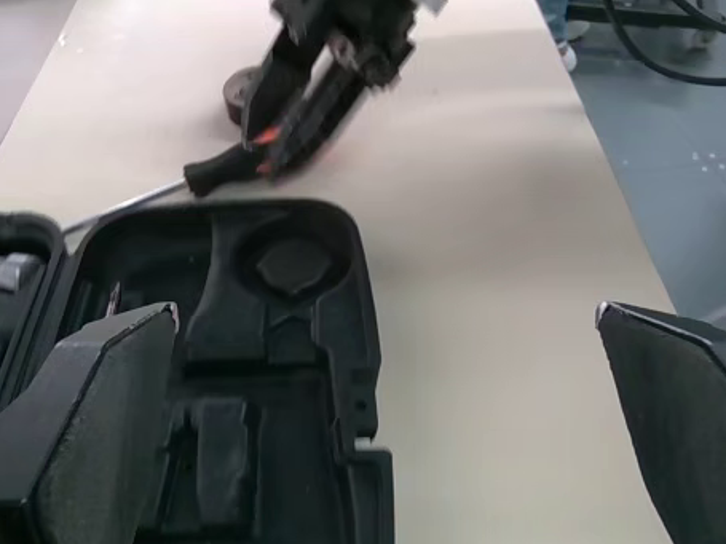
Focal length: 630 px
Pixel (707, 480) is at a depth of 7.5 centimetres.
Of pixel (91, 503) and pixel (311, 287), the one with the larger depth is pixel (311, 287).
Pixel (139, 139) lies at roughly 40.2 centimetres from the camera.
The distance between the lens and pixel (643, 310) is 9.7 centimetres.
